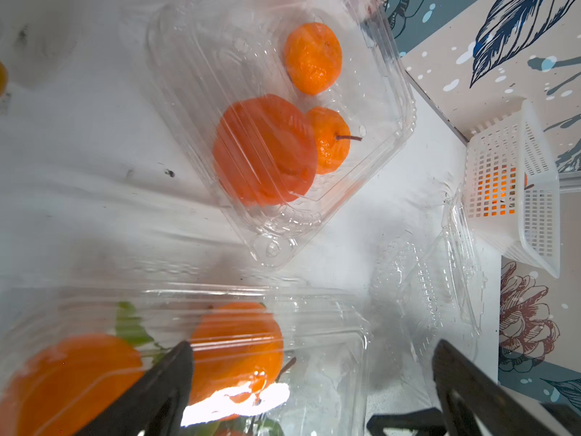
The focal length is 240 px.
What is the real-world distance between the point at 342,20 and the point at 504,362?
831 mm

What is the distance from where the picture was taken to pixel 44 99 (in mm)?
155

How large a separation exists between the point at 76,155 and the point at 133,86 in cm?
5.6

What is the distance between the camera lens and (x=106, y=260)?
169mm

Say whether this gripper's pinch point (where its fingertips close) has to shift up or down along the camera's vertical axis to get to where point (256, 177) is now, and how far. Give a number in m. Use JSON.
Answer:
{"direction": "up", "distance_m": 0.074}

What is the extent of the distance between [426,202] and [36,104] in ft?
1.48

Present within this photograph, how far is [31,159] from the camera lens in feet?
0.50

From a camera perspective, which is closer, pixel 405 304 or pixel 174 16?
pixel 174 16

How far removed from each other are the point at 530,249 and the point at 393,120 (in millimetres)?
320

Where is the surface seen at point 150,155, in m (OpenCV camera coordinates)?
(-0.098, -0.042, 0.183)

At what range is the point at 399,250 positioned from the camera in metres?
0.35

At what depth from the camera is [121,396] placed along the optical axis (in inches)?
2.88

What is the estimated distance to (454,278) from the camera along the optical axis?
44.6 cm

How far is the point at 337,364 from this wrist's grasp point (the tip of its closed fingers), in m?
0.21

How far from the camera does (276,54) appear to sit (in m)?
0.24

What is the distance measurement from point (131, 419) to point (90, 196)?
14.1cm

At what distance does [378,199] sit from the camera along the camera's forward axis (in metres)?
0.33

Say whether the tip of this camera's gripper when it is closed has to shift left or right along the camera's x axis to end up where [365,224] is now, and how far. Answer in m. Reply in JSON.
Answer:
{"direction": "right", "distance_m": 0.088}

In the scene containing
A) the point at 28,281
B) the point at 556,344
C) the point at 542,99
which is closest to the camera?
the point at 28,281

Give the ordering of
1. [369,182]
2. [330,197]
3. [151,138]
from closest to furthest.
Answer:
[151,138]
[330,197]
[369,182]

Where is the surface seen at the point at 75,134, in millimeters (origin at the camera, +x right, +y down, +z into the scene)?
(-131, -48, 162)

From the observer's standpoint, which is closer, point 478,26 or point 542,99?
point 478,26

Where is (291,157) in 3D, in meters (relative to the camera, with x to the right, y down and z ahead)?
(0.001, -0.038, 0.165)

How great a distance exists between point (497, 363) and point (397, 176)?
1.853 ft

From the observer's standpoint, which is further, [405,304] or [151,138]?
[405,304]

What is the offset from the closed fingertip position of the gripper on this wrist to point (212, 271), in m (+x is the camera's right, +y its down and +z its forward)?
(-0.070, -0.009, 0.108)

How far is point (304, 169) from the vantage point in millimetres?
173
